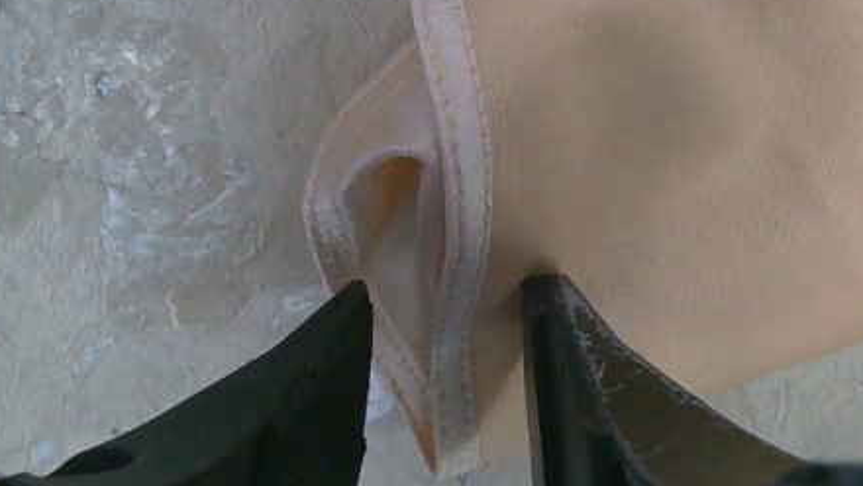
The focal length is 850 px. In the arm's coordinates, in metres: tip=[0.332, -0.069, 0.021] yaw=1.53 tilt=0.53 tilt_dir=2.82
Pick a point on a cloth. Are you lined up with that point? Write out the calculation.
Cloth: at (824, 98)
Where the gripper would land: (460, 293)
Gap right in the picture ≈ 0.062 m
Gap up in the picture ≈ 0.035 m
Picture right, in the arm's axes = (cos(yaw), sin(yaw)) = (cos(1.53), sin(1.53)) = (0.041, 0.999)
Picture up, in the arm's axes = (-sin(yaw), cos(yaw)) = (-0.999, 0.041)
Move = gap right · picture right + gap up · picture up = 0.062 · (0.041, 0.999) + 0.035 · (-0.999, 0.041) = (-0.032, 0.063) m
Target = tip + move = (0.332, -0.069) + (-0.032, 0.063) = (0.300, -0.006) m
Length of the move = √((-0.032)² + 0.063²) = 0.071 m
Lined up (within 0.02 m)? 0.071 ≥ 0.02, so no
